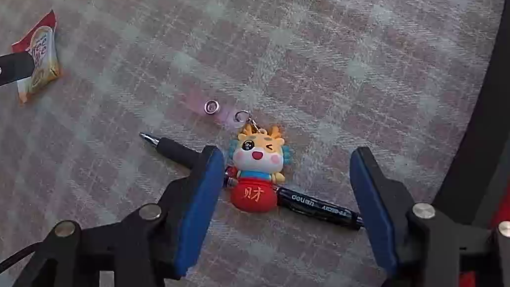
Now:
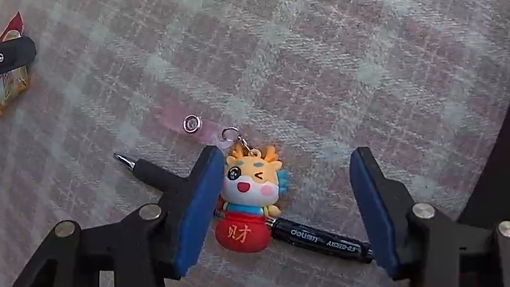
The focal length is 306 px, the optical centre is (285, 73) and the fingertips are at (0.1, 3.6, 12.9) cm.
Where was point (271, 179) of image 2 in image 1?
[278, 151]
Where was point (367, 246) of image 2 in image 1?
[357, 214]
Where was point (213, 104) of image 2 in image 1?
[230, 92]
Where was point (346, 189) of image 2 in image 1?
[339, 165]
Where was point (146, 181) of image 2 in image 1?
[168, 156]
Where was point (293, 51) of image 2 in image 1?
[296, 51]
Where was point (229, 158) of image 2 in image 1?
[241, 136]
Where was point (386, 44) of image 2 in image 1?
[371, 47]
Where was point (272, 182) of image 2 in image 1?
[279, 153]
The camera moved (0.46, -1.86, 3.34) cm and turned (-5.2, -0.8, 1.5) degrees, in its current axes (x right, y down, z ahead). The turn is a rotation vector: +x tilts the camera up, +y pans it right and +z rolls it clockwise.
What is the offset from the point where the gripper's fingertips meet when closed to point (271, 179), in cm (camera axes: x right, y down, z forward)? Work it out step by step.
Match in image 1: (278, 151)
Lens distortion: small
Corrected for the turn = (278, 151) rotated by (5.2, 0.8, -1.5) degrees = (284, 122)
Disparity in y = 122 - 179 = -57 px
Pixels from centre = 122 - 73 = 49 px
Depth = (focal length × move down - pixels from centre × move ahead) / disparity = (306 × (-1.86) - 49 × 3.34) / (-57) = (-569.16 - 163.66) / (-57) = -732.82 / (-57) = 12.9 cm
Right of the camera ≈ -0.6 cm
Down from the camera ≈ 4.7 cm
Offset = (right, down, depth) - fingertips = (-0.6, 4.7, 12.9) - (0.1, 3.6, 12.9) = (-0.7, 1.1, 0.0) cm
Is that point where the fingertips would close? yes
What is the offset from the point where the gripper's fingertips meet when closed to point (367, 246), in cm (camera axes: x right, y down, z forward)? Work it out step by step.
Match in image 1: (357, 214)
Lens distortion: too large to triangulate
Depth by eye ≈ 11.9 cm
Right of the camera ≈ 3.7 cm
Down from the camera ≈ 7.8 cm
Offset = (right, down, depth) - fingertips = (3.7, 7.8, 11.9) - (0.1, 3.6, 12.9) = (3.6, 4.2, -1.0) cm
Is that point where the fingertips would close? no
